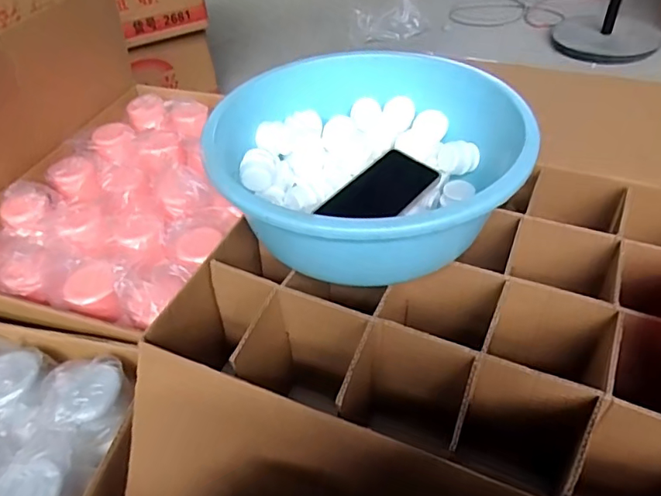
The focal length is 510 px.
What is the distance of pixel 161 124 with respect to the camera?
108.6 centimetres

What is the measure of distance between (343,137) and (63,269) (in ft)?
1.548

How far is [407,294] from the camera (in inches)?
25.62

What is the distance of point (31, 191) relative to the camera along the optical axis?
89.1 centimetres

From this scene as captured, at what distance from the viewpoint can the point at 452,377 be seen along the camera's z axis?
1.733 ft

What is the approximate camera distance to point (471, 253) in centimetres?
65.6

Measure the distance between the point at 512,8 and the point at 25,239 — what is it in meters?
1.994

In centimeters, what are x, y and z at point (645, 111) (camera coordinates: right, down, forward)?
(48.0, -20.9, 79.2)

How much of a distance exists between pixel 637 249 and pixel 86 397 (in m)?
0.689

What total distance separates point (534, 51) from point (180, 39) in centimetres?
120.6

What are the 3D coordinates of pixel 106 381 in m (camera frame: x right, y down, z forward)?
(-0.278, 0.166, 0.633)

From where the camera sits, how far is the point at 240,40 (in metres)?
2.044

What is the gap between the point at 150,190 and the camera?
93.0cm

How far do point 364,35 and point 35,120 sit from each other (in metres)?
1.314

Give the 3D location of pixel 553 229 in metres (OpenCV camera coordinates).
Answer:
(0.273, -0.022, 0.632)

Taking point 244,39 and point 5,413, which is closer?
point 5,413

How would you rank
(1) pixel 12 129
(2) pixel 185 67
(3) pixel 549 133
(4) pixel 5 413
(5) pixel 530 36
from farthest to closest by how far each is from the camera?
(5) pixel 530 36 > (2) pixel 185 67 > (1) pixel 12 129 > (3) pixel 549 133 > (4) pixel 5 413

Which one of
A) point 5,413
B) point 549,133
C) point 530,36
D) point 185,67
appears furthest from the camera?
point 530,36

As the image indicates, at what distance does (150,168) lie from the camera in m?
0.969

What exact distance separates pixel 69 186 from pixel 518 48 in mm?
1594

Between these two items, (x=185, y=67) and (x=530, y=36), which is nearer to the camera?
(x=185, y=67)

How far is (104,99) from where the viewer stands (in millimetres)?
1061

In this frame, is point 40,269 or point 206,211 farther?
point 206,211
